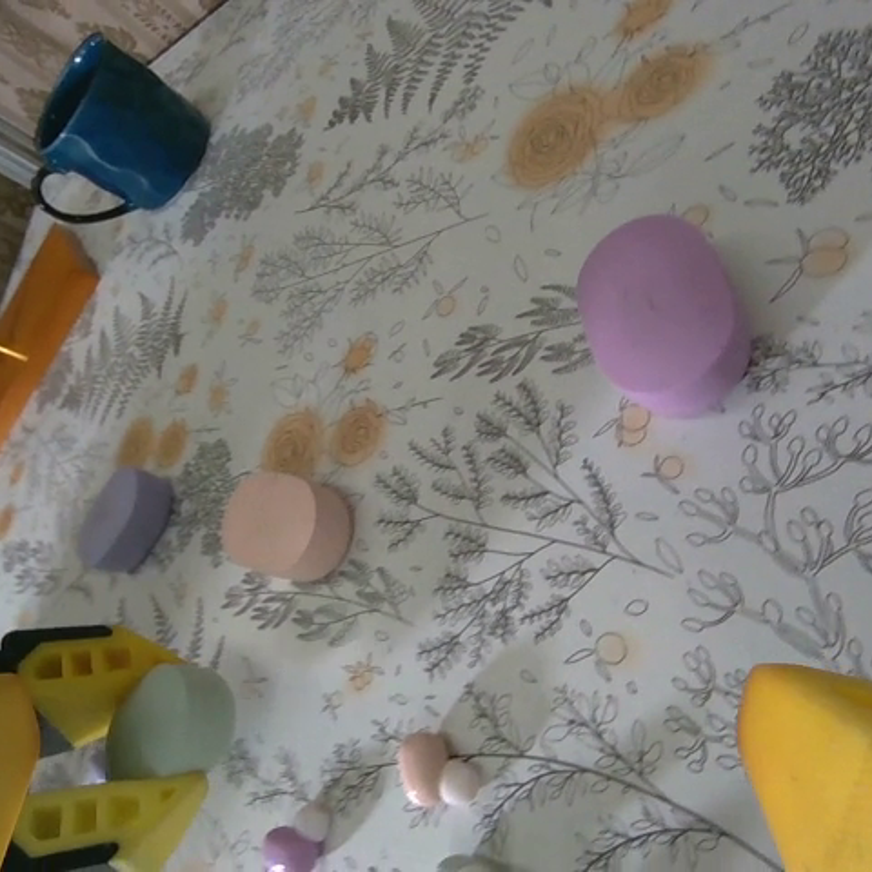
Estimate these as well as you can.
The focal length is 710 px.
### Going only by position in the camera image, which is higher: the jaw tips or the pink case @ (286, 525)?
the pink case @ (286, 525)

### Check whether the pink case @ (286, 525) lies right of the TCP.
no

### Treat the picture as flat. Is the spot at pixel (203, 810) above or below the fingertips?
below

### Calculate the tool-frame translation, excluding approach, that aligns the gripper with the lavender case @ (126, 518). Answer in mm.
left 127 mm, then down 118 mm

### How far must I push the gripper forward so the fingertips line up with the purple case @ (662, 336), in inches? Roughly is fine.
5 in

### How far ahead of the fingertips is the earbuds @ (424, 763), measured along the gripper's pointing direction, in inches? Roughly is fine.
3 in

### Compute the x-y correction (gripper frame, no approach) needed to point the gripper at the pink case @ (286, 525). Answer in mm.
left 36 mm, then down 75 mm

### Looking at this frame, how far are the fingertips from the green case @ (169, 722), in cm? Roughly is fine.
18 cm

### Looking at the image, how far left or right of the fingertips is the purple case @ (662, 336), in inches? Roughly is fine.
right 3 in

